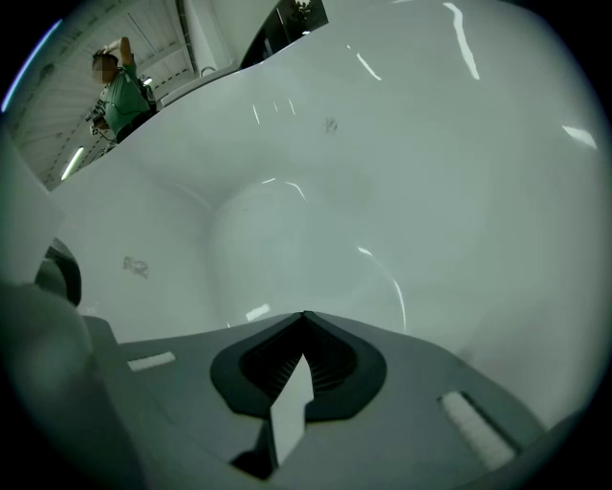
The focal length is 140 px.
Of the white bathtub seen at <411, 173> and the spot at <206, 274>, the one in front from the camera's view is the white bathtub seen at <411, 173>.
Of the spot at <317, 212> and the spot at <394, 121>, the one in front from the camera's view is the spot at <394, 121>.
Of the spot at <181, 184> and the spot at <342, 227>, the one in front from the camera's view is the spot at <342, 227>.
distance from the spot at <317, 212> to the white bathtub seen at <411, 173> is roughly 268 millimetres
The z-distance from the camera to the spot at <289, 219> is 458 millimetres.
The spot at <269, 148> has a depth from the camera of 525 millimetres.
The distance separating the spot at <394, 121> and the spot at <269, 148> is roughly 516 millimetres.
